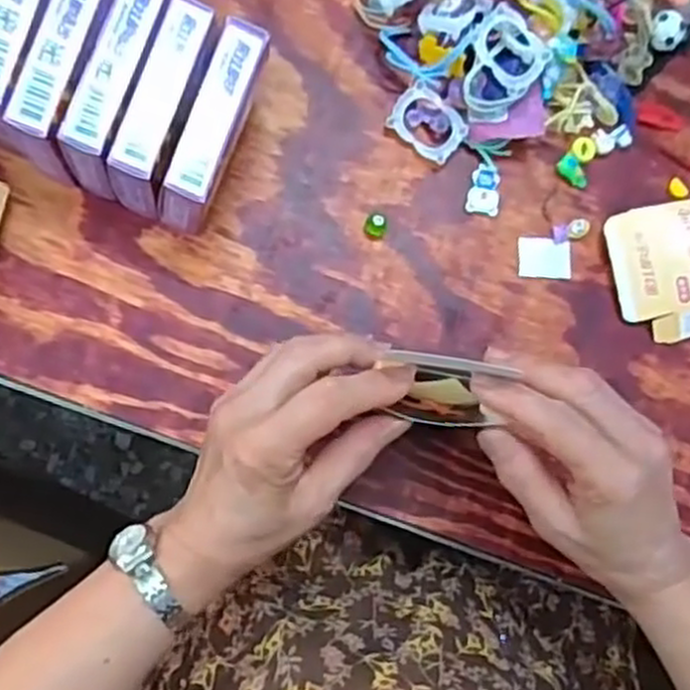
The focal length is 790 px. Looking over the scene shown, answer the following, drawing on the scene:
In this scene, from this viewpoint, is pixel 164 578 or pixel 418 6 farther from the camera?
pixel 418 6

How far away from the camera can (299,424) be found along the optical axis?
1.125 ft

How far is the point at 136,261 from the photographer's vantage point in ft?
1.515

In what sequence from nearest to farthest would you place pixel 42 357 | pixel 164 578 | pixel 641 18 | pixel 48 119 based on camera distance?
pixel 164 578, pixel 48 119, pixel 42 357, pixel 641 18

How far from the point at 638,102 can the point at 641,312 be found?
0.444 ft

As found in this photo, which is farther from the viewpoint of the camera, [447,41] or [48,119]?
[447,41]

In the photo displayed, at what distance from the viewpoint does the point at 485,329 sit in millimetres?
473

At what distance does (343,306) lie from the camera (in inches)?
18.47

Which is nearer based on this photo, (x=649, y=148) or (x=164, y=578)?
(x=164, y=578)

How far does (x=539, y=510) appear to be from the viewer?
1.184 ft

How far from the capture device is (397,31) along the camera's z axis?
1.628 ft

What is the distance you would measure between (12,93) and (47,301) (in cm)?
10.7

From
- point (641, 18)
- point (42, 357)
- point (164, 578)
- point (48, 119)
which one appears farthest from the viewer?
point (641, 18)

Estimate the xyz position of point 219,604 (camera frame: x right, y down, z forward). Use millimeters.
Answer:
(-72, 149, 447)

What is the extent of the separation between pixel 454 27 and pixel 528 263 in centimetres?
14.0

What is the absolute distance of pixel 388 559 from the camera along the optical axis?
0.485 metres

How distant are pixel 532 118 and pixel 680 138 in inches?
4.35

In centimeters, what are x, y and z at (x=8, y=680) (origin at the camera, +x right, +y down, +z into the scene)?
(-14.1, 14.1, 33.0)

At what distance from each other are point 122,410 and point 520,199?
0.264 meters

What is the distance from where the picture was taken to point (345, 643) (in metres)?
0.401

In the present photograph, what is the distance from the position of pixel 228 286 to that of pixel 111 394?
89 millimetres

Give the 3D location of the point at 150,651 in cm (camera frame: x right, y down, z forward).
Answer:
(-8.8, 13.9, 35.2)

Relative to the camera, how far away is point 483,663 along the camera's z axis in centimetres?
40.0
